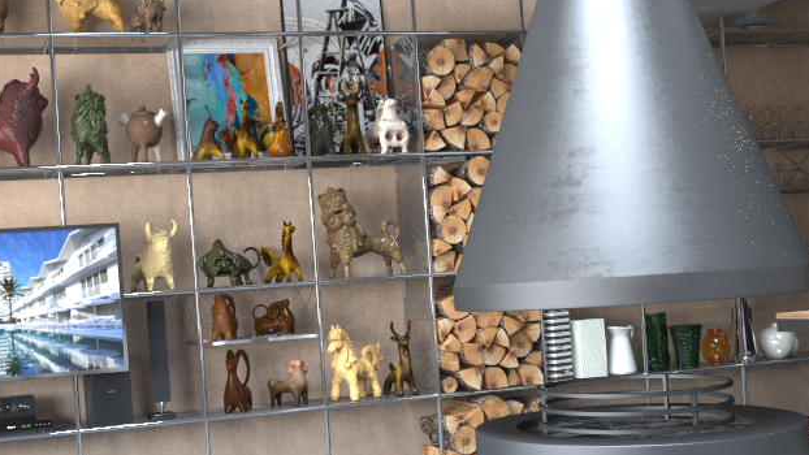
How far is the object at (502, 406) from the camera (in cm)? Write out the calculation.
Edge pixels: (484, 411), (522, 403)
Physical size ≈ 19.5 cm
Size in pixels = sqrt((522 - 484)^2 + (411 - 403)^2) = 39 px
Focal length ≈ 1150 px
Depth = focal length * physical size / size in pixels = 1150 * 19.5 / 39 = 575.0 cm
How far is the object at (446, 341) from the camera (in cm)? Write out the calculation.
Edge pixels: (435, 344), (461, 345)
Physical size ≈ 12.6 cm
Size in pixels = sqrt((461 - 435)^2 + (345 - 344)^2) = 26 px
Depth = focal length * physical size / size in pixels = 1150 * 12.6 / 26 = 557.3 cm
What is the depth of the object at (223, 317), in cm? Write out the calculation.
Edge pixels: (224, 293), (224, 340)
Physical size ≈ 21.5 cm
Size in pixels = 340 - 293 = 47 px
Depth = focal length * physical size / size in pixels = 1150 * 21.5 / 47 = 526.1 cm
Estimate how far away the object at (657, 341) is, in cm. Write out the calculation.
Edge pixels: (655, 312), (659, 371)
Physical size ≈ 30.3 cm
Size in pixels = sqrt((659 - 655)^2 + (371 - 312)^2) = 59 px
Depth = focal length * physical size / size in pixels = 1150 * 30.3 / 59 = 590.6 cm
